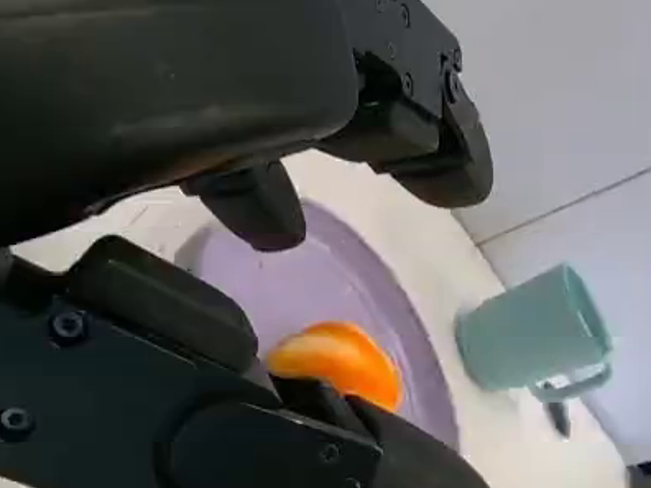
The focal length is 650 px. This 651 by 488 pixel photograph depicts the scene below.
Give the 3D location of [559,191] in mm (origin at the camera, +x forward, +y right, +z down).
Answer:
(578, 212, -48)

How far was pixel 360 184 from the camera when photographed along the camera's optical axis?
0.49 metres

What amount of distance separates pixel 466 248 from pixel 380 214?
152mm

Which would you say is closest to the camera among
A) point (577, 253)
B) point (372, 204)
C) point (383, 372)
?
point (383, 372)

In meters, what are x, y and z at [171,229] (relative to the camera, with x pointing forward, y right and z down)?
(0.310, -0.071, -0.007)

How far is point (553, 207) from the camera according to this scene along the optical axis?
0.59 meters

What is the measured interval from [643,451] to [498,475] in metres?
0.39

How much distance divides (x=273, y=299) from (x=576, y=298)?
11.22 inches

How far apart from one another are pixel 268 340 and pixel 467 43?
328 mm

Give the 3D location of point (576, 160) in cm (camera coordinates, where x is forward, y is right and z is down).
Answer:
(55.5, 21.8, -7.3)

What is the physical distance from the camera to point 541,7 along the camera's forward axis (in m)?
0.49

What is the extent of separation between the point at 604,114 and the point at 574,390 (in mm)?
228

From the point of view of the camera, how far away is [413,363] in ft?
1.27

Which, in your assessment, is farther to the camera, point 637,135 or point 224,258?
point 637,135

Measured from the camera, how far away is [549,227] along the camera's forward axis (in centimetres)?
60.2

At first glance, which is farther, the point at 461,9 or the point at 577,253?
the point at 577,253

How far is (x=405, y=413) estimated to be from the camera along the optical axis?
1.224 ft

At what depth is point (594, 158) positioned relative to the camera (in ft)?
1.80

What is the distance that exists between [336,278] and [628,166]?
0.32 metres

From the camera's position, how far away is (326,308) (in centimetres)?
35.8

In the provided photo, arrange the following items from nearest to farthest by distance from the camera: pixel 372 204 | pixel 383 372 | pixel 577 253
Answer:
pixel 383 372 → pixel 372 204 → pixel 577 253

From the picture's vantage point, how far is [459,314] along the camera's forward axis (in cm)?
53.1
